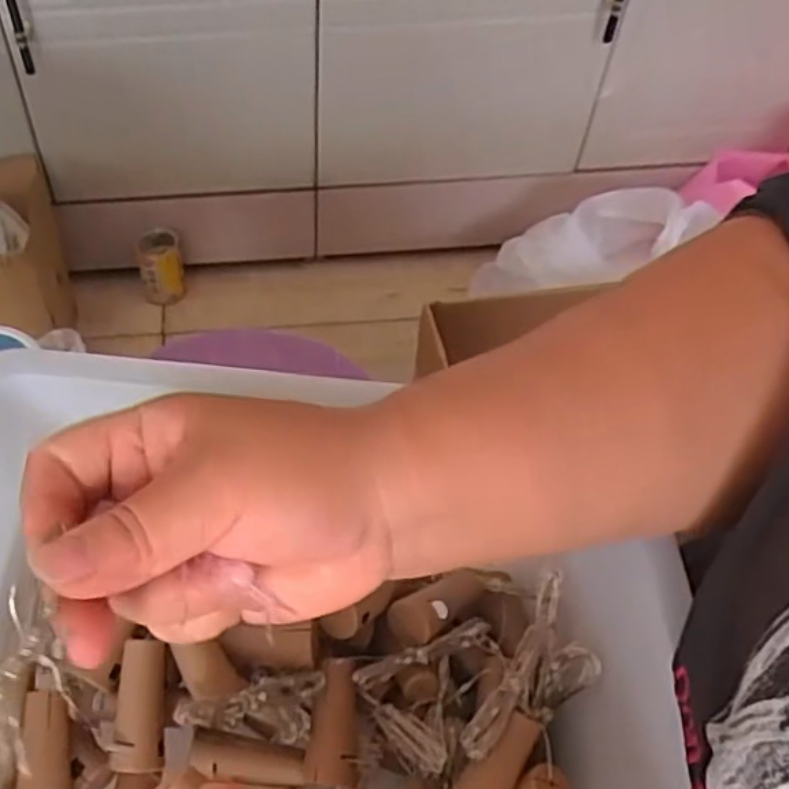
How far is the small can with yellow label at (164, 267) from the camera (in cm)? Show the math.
Edges: (156, 229), (167, 305)
True span ≈ 11.6 cm
Span in the image = √((167 - 156)² + (305 - 229)²) = 77 px
Focal length ≈ 780 px
Depth = focal length · true span / span in the image = 780 · 11.6 / 77 = 117.5 cm
